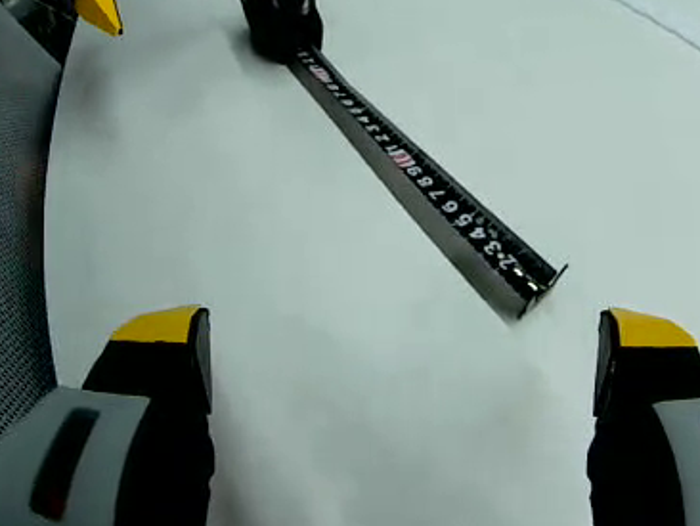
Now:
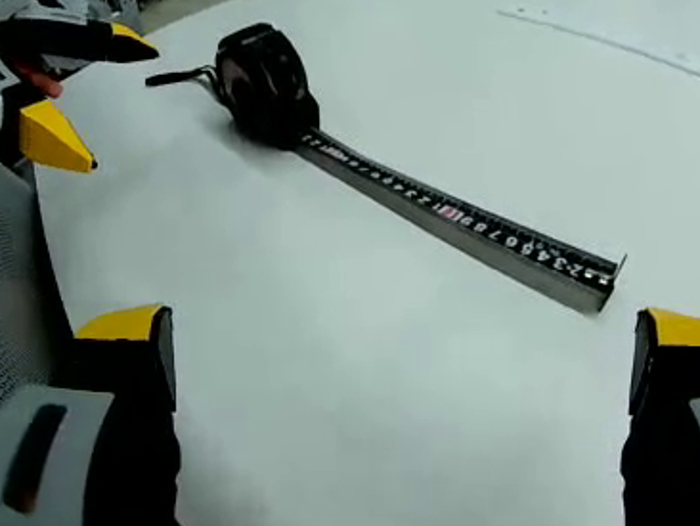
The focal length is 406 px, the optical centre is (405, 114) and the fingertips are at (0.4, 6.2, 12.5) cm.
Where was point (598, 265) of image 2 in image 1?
[534, 264]
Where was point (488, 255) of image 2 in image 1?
[423, 214]
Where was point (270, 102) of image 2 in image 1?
[270, 13]
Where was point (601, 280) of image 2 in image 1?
[530, 283]
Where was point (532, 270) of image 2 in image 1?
[461, 244]
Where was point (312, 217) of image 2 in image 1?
[276, 130]
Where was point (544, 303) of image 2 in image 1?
[461, 285]
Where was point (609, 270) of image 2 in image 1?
[544, 275]
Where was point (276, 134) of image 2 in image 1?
[271, 46]
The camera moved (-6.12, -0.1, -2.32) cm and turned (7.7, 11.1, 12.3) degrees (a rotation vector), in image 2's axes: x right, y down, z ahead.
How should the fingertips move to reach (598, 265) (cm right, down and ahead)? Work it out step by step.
Same point in image 1: (534, 264)
Lens distortion: too large to triangulate
Depth by eye: about 18.8 cm
Right of the camera: about 10.3 cm
Down from the camera: about 8.0 cm
From the fingertips = (right, down, depth) - fingertips = (10.3, 8.0, 18.8) - (0.4, 6.2, 12.5) = (9.9, 1.8, 6.3) cm
If I closed now, would that point be between the fingertips? no
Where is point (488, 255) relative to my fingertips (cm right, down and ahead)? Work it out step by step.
Same point in image 1: (423, 214)
Lens distortion: small
Without the rotation = (423, 214) rotated by (-7.7, -11.1, -12.3) degrees = (372, 277)
Shift in x = 372 - 488 = -116 px
Pixels from centre = 372 - 405 = -33 px
Depth = (focal length * move right - pixels from centre * move ahead) / shift = (406 * (-6.12) - (-33) * (-2.32)) / (-116) = (-2484.72 - 76.56) / (-116) = -2561.28 / (-116) = 22.1 cm
Right of the camera: about 4.8 cm
Down from the camera: about 8.2 cm
From the fingertips = (right, down, depth) - fingertips = (4.8, 8.2, 22.1) - (0.4, 6.2, 12.5) = (4.4, 2.0, 9.6) cm
If I closed now, would that point be between the fingertips? no
